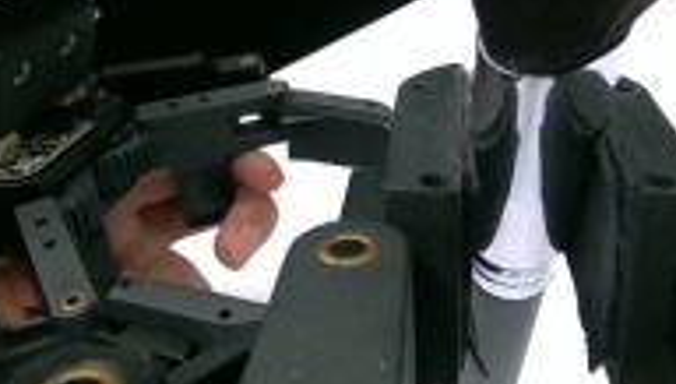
Prompt: Depth check: which is nearer the camera, the point at (x=15, y=44) or the point at (x=311, y=315)?
(A) the point at (x=311, y=315)
(B) the point at (x=15, y=44)
Response: A

Prompt: Roughly how far is the point at (x=568, y=227) from the point at (x=311, y=315) in the actual scene?
(A) 4.2 cm
(B) 14.7 cm
(C) 7.9 cm
Response: A

Prompt: For this image, determine the depth of the point at (x=642, y=322).
(A) 76.0 cm
(B) 16.7 cm
(C) 7.8 cm
(D) 35.6 cm
Response: C

Prompt: How far off is the point at (x=322, y=146) from whoever took this picture?
(A) 25.4 cm
(B) 14.8 cm
Response: A

Prompt: how far is the point at (x=674, y=192) from the point at (x=15, y=44) in real life
(A) 18.7 cm
(B) 34.8 cm
(C) 10.1 cm
Response: A

Prompt: the point at (x=568, y=227) further from lens than the point at (x=5, y=107)
(A) Yes
(B) No
Response: B

Prompt: Find the depth of the point at (x=674, y=192).
(A) 5.0 cm
(B) 10.4 cm
(C) 7.2 cm
Response: C

